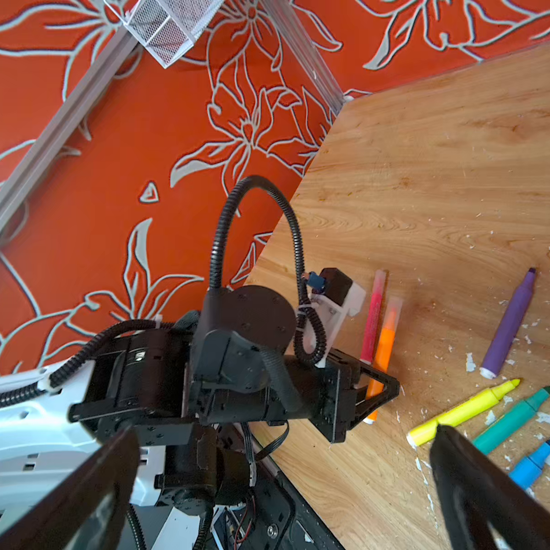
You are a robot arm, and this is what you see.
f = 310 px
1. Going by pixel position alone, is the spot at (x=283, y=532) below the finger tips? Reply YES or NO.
YES
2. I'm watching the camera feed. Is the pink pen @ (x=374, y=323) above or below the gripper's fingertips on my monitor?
above
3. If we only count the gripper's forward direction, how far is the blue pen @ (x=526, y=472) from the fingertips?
103 millimetres
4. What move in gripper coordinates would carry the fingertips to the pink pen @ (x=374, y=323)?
right by 119 millimetres, then down by 169 millimetres, then forward by 293 millimetres
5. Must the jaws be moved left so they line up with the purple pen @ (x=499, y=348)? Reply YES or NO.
NO
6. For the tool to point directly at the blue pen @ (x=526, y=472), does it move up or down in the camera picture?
down
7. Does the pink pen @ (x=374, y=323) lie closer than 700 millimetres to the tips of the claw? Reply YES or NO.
YES
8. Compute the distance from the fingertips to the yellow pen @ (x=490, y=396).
298 millimetres
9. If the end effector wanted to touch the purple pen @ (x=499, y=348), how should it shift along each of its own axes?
right by 218 millimetres, then down by 123 millimetres, then forward by 190 millimetres
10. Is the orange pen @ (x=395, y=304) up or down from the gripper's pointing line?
down
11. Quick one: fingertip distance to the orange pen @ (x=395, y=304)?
369 millimetres
